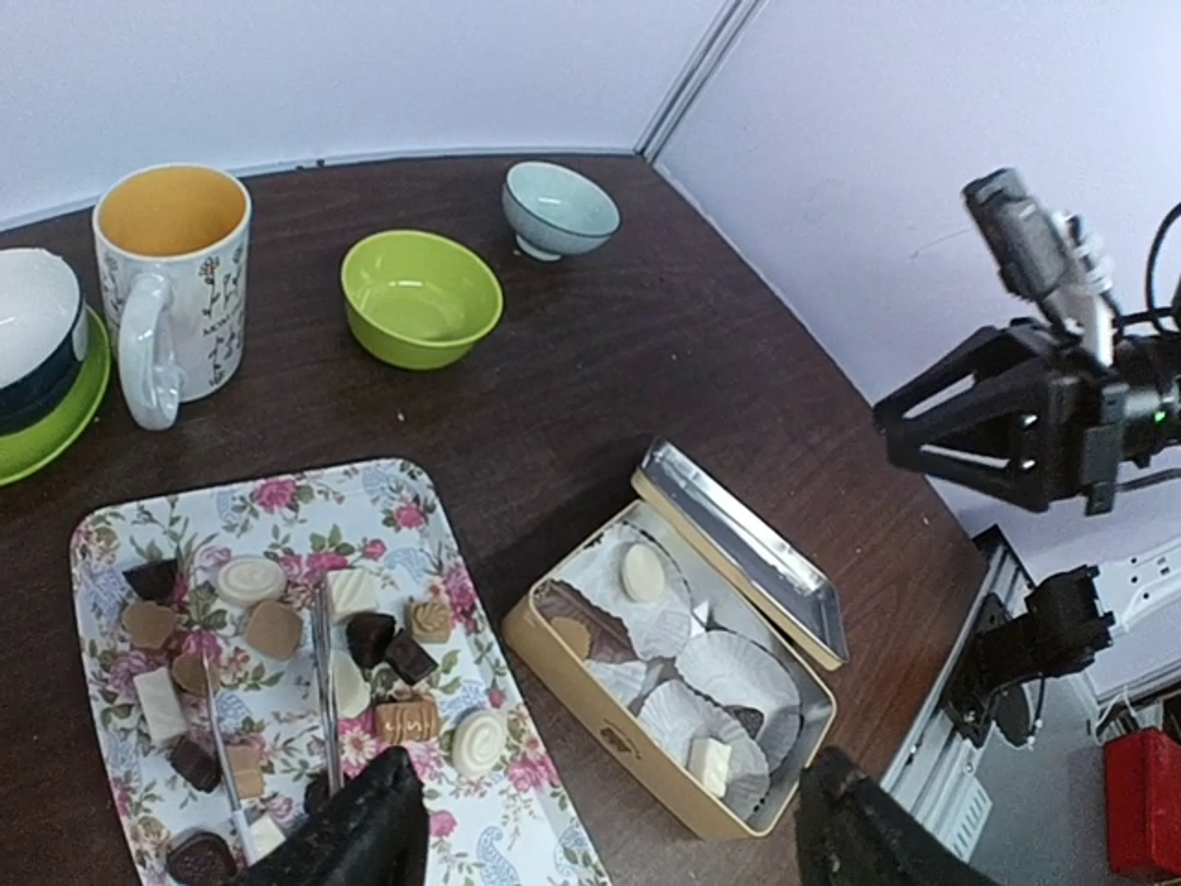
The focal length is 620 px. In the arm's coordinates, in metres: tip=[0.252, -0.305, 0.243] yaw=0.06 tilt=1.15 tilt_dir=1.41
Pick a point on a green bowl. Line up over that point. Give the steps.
Green bowl: at (425, 299)
Spot straight below the gripper: (403, 834)
Offset right in the image ≈ -0.056 m (measured parallel to the ground, though from here the point appears right of the landing spot)
Offset up in the image ≈ 0.351 m
Image right, in the arm's axes = (cos(yaw), sin(yaw)) = (cos(0.06), sin(0.06)) = (0.998, 0.060)
Image up, in the arm's axes = (-sin(yaw), cos(yaw)) = (-0.060, 0.998)
Move = offset right × image right + offset up × image up = -0.056 × (0.998, 0.060) + 0.351 × (-0.060, 0.998) = (-0.077, 0.347) m
Target = tip + move = (0.252, -0.305) + (-0.077, 0.347) = (0.175, 0.042) m
Distance to move = √((-0.077)² + 0.347²) = 0.355 m
Lined up to begin with (within 0.02 m)? 0.355 ≥ 0.02, so no
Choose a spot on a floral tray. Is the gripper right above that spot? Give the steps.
Floral tray: at (506, 826)
Spot straight below the gripper: (403, 834)
Offset right in the image ≈ 0.052 m
Offset up in the image ≈ 0.012 m
Image right, in the arm's axes = (cos(yaw), sin(yaw)) = (cos(0.06), sin(0.06)) = (0.998, 0.060)
Image up, in the arm's axes = (-sin(yaw), cos(yaw)) = (-0.060, 0.998)
Move = offset right × image right + offset up × image up = 0.052 × (0.998, 0.060) + 0.012 × (-0.060, 0.998) = (0.051, 0.015) m
Target = tip + move = (0.252, -0.305) + (0.051, 0.015) = (0.303, -0.290) m
Distance to move = √(0.051² + 0.015²) = 0.053 m
Lined up (within 0.02 m)? 0.053 ≥ 0.02, so no
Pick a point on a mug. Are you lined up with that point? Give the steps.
Mug: at (174, 222)
Spot straight below the gripper: (403, 834)
Offset right in the image ≈ -0.217 m
Offset up in the image ≈ 0.264 m
Image right, in the arm's axes = (cos(yaw), sin(yaw)) = (cos(0.06), sin(0.06)) = (0.998, 0.060)
Image up, in the arm's axes = (-sin(yaw), cos(yaw)) = (-0.060, 0.998)
Move = offset right × image right + offset up × image up = -0.217 × (0.998, 0.060) + 0.264 × (-0.060, 0.998) = (-0.232, 0.250) m
Target = tip + move = (0.252, -0.305) + (-0.232, 0.250) = (0.020, -0.055) m
Distance to move = √((-0.232)² + 0.250²) = 0.341 m
Lined up (within 0.02 m)? 0.341 ≥ 0.02, so no
